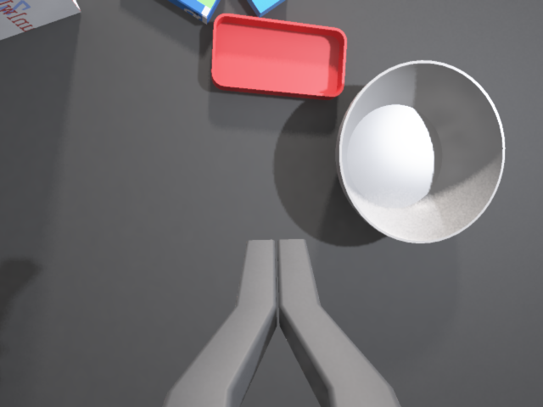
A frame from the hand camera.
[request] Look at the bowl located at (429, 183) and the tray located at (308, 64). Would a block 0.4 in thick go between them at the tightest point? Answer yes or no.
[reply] yes
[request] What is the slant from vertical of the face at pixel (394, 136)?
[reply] 90 deg
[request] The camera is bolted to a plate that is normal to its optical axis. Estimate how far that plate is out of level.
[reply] 11 deg
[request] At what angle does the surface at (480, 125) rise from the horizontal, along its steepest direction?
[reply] 71 deg
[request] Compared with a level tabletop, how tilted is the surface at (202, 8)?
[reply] 1 deg
